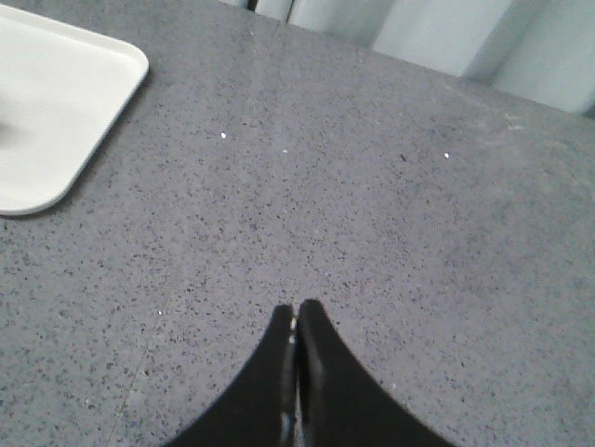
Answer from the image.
Query: The surface at 450,250 is how far from the camera (m)? Digits only.
Result: 0.401
Query: distance camera the surface at 119,175
Report lengths in m. Digits only.
Result: 0.362
Query: distance from camera to the surface at 537,378 (m)? Digits only.
Result: 0.342
Query: Camera-to-surface at 257,294 range (m)? Digits only.
Result: 0.327
Query: Please report the distance between the lens and the surface at 588,234. Report lengths in m. Digits only.
Result: 0.462
